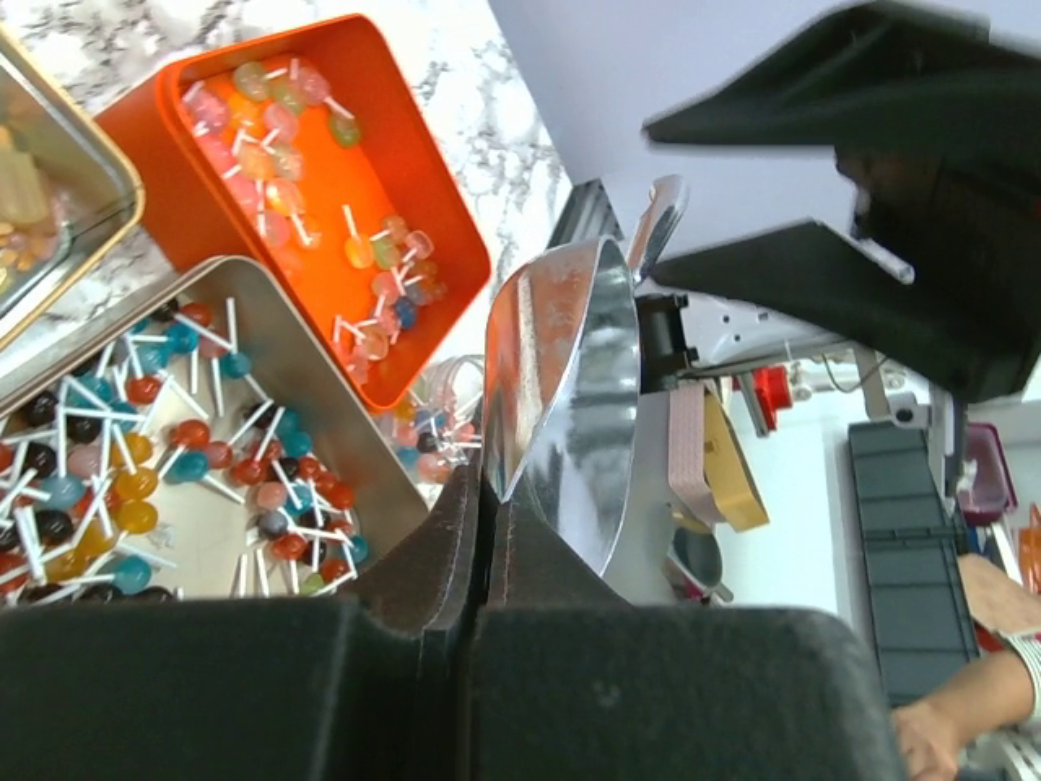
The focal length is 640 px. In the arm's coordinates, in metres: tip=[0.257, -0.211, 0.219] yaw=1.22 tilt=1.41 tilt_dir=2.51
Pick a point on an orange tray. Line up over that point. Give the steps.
Orange tray: at (396, 171)
Spot straight below the gripper: (83, 543)
Gap right in the image: about 0.135 m
Gap up in the image: about 0.272 m
Image right, in the arm's axes = (cos(yaw), sin(yaw)) = (cos(1.22), sin(1.22)) = (0.344, 0.939)
Image up, in the arm's axes = (-sin(yaw), cos(yaw)) = (-0.939, 0.344)
Move = gap right * image right + gap up * image up = 0.135 * (0.344, 0.939) + 0.272 * (-0.939, 0.344) = (-0.209, 0.220) m
Goal = tip + move = (0.257, -0.211) + (-0.209, 0.220) = (0.048, 0.009) m
Distance to move = sqrt((-0.209)^2 + 0.220^2) = 0.303 m
Lined up to begin with (within 0.02 m)? 0.303 >= 0.02, so no
